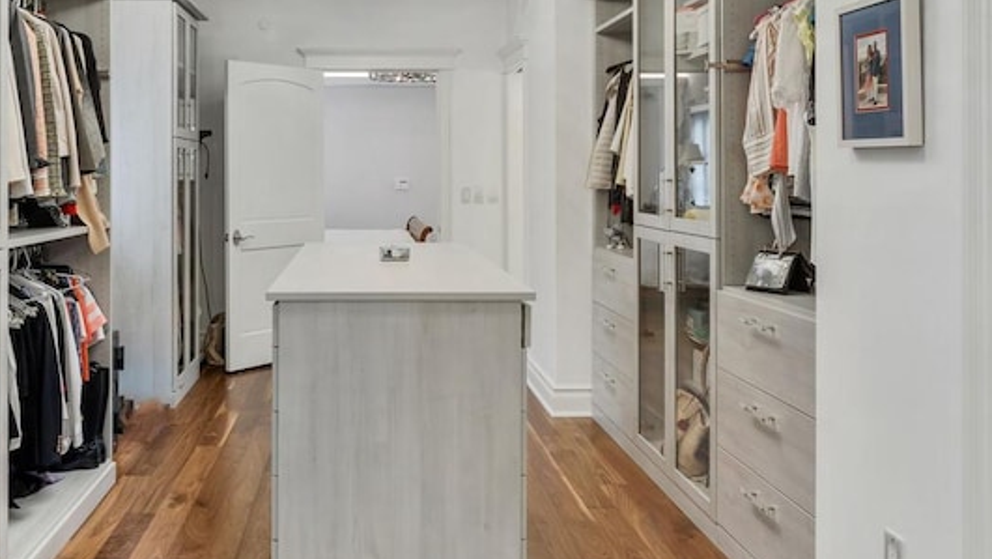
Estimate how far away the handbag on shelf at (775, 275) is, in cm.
287.9
